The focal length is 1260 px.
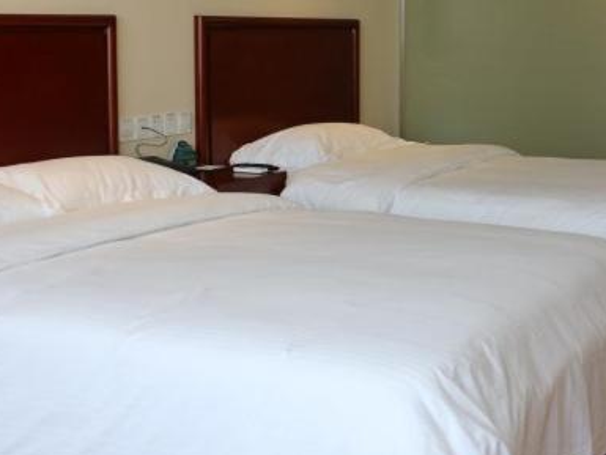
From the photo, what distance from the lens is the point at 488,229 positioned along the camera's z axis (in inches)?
142

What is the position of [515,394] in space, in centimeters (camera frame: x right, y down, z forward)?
(40, 32, 238)

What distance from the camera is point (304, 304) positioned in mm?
2609

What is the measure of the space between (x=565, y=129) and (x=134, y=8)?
7.87 feet

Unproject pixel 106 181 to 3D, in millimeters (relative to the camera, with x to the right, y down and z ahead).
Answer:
(-587, -138, 3858)

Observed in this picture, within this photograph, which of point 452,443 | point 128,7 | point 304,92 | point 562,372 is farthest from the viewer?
point 304,92

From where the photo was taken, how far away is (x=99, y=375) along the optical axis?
2454 millimetres

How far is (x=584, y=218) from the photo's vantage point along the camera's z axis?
4036 mm

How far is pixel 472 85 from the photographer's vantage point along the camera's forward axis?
617 centimetres

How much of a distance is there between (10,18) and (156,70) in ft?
2.57

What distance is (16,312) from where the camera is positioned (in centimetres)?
262

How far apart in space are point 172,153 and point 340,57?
51.9 inches

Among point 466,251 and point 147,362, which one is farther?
point 466,251

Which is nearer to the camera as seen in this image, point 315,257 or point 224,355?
point 224,355

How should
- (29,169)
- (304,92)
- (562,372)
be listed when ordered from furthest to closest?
1. (304,92)
2. (29,169)
3. (562,372)

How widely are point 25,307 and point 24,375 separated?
0.50 feet

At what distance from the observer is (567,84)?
5.96 m

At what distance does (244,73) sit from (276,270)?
2.28 metres

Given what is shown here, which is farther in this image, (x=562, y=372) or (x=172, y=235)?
(x=172, y=235)

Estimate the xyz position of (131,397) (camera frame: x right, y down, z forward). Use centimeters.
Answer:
(-32, 32, 241)

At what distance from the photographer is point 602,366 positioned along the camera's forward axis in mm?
2829

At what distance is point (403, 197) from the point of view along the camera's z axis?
14.3 feet

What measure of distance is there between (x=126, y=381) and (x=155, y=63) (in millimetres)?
2387
